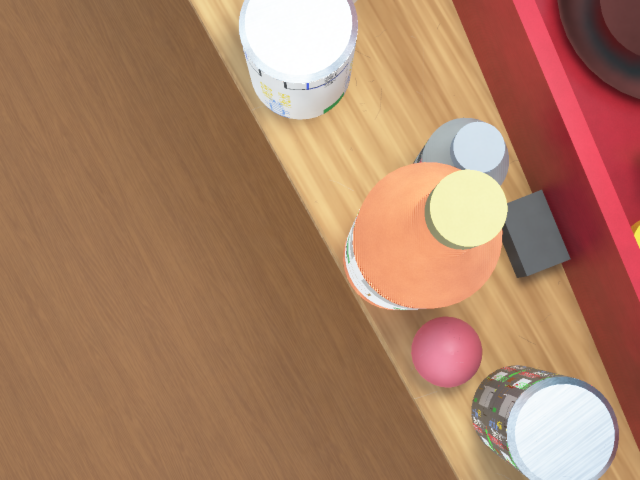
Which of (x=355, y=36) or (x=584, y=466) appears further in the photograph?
(x=355, y=36)

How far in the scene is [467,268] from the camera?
1.375 ft

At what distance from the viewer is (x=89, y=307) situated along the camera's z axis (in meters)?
1.384

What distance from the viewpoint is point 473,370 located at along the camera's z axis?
0.594 m

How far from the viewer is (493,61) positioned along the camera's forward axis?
61.5cm

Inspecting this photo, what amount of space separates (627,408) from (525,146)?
0.650 ft

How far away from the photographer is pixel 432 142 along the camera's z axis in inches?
21.47

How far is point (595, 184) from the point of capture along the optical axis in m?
0.524

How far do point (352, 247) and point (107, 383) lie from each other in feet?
3.194

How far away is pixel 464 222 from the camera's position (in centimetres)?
33.9

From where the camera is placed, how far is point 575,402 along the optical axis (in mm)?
511

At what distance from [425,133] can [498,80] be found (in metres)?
0.065

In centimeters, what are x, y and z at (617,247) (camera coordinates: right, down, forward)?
(17.7, 0.4, 52.1)

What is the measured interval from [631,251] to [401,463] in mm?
915

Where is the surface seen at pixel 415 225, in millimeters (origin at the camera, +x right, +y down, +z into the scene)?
(42, -6, 386)

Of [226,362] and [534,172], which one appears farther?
[226,362]

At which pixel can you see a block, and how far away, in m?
[532,236], 0.611 m

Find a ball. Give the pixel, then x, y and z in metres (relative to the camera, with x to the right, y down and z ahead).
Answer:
(446,351), at (0.084, 0.074, 0.585)

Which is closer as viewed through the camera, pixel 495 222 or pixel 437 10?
pixel 495 222
